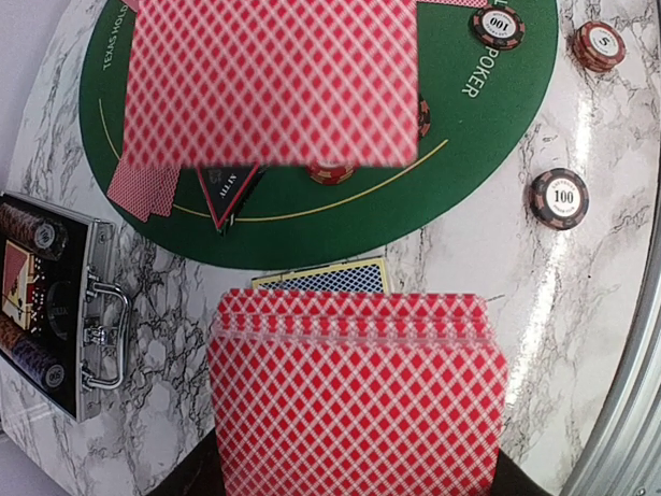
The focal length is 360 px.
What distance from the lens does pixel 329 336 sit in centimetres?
6.7

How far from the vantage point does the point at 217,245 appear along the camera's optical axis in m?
0.27

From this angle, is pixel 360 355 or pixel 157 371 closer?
pixel 360 355

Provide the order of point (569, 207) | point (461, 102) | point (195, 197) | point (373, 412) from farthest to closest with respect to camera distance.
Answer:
point (195, 197) → point (461, 102) → point (569, 207) → point (373, 412)

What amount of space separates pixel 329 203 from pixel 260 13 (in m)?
0.19

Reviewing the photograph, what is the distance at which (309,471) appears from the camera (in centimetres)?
6.7

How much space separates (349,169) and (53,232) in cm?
31.4

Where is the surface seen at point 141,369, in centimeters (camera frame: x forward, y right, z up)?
(29.1, -17.5, -11.1)

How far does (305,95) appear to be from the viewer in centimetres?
6.9

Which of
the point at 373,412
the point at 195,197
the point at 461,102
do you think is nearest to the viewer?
the point at 373,412

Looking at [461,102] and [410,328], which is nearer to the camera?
[410,328]

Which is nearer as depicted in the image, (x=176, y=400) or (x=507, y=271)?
(x=507, y=271)

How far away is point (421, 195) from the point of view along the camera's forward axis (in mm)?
235

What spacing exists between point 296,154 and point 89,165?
0.34m

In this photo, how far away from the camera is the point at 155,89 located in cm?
7.0

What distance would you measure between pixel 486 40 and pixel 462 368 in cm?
25.2

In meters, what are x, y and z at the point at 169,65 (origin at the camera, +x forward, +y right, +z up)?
(0.069, -0.036, 0.041)

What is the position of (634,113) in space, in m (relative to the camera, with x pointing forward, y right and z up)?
(0.197, 0.232, 0.105)

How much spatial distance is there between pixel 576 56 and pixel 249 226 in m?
0.28

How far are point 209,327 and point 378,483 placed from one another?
23.7 cm

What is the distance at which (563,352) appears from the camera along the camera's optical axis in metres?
0.21

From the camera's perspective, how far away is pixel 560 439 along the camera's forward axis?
0.684 ft

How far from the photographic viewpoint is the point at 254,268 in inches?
10.32
